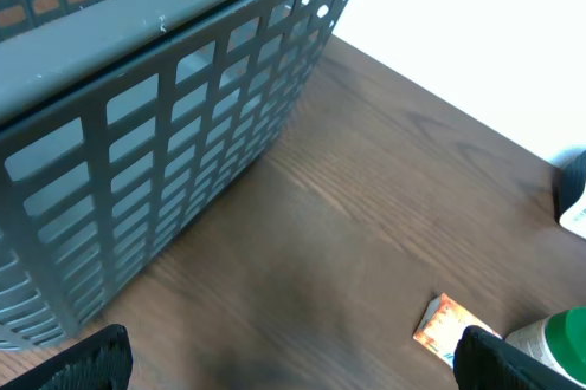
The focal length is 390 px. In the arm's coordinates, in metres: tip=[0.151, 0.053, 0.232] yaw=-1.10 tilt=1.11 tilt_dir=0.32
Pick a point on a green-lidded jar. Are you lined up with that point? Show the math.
Green-lidded jar: at (573, 340)
Where the gripper would land if lowered vertically: below the image
Gap right in the image ≈ 0.302 m
Gap up in the image ≈ 0.077 m
Image right, in the arm's axes = (cos(yaw), sin(yaw)) = (cos(-1.10), sin(-1.10)) = (0.454, -0.891)
Image up, in the arm's axes = (-sin(yaw), cos(yaw)) = (0.891, 0.454)
Move = gap right × image right + gap up × image up = 0.302 × (0.454, -0.891) + 0.077 × (0.891, 0.454) = (0.206, -0.234) m
Goal = tip + move = (0.151, 0.053) + (0.206, -0.234) = (0.357, -0.181) m
Length of the move = √(0.206² + (-0.234)²) = 0.312 m
Lined up (within 0.02 m)? 0.312 ≥ 0.02, so no
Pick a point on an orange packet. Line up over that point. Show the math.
Orange packet: at (446, 318)
Where the gripper would land if lowered vertically: below the image
Gap right in the image ≈ 0.218 m
Gap up in the image ≈ 0.106 m
Image right, in the arm's axes = (cos(yaw), sin(yaw)) = (cos(-1.10), sin(-1.10)) = (0.454, -0.891)
Image up, in the arm's axes = (-sin(yaw), cos(yaw)) = (0.891, 0.454)
Move = gap right × image right + gap up × image up = 0.218 × (0.454, -0.891) + 0.106 × (0.891, 0.454) = (0.193, -0.146) m
Goal = tip + move = (0.151, 0.053) + (0.193, -0.146) = (0.344, -0.093) m
Length of the move = √(0.193² + (-0.146)²) = 0.242 m
Lined up already (within 0.02 m)? 0.242 ≥ 0.02, so no
